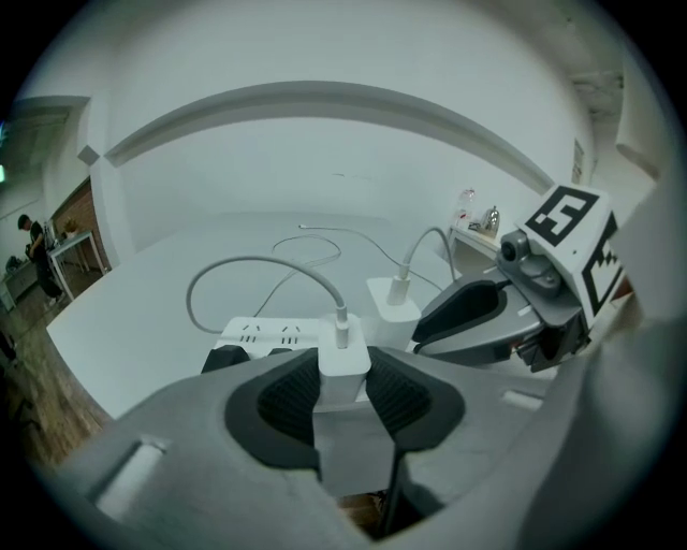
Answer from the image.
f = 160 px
Operator: Tell me how far it is between the charger located at column 346, row 358 and the surface at column 322, row 245. Answer in centimetres.
Robot: 39.7 centimetres.
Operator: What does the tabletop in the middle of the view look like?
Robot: It is a plain, smooth white surface set against a white wall.
Operator: How far back is the surface at column 359, row 227 relative to the surface at column 354, row 239, as seen by the camera, in centimetres?
Robot: 14.7 centimetres.
Operator: The charger located at column 346, row 358 vs the surface at column 322, row 245: is the first one farther from the camera?
Robot: Nope.
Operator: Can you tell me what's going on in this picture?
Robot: A grey gripper with black finger pads holds a white charger with a cable attached, near a white power strip on a white table, while another gripper is by a second charger on the right.
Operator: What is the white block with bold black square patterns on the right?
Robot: It is a block covered in black-and-white fiducial markers, mounted on a grey gripper.
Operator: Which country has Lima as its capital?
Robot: Peru
